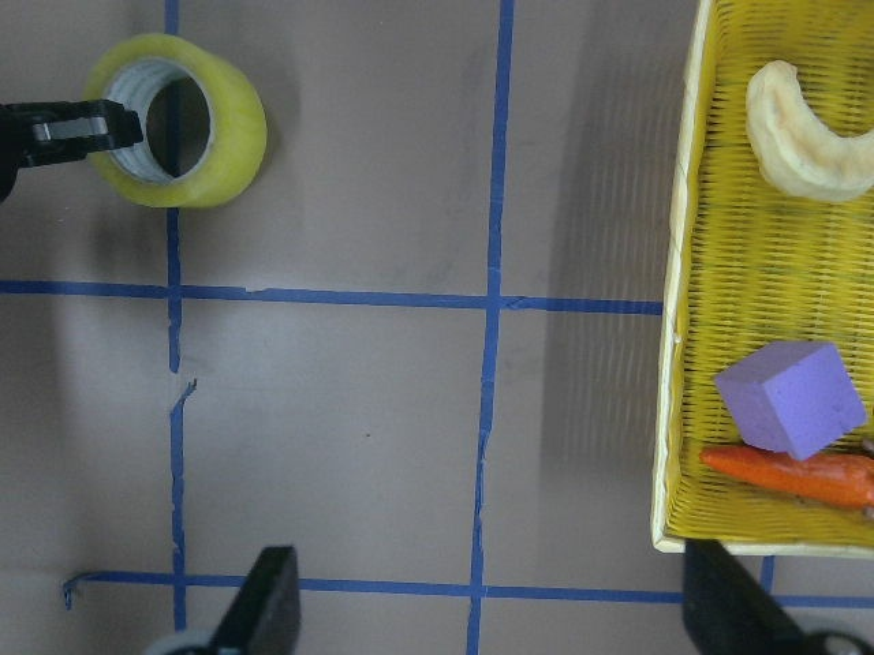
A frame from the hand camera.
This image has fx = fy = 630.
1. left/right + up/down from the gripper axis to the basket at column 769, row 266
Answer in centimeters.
23.1 cm to the right, then 7.2 cm up
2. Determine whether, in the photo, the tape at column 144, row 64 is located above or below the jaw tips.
above
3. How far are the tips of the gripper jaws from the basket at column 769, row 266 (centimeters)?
~40.4 cm
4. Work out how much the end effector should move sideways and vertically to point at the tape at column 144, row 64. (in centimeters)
20.7 cm to the left, then 20.3 cm up
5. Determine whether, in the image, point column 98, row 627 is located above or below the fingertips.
below
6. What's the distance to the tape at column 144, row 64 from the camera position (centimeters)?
~41.2 cm
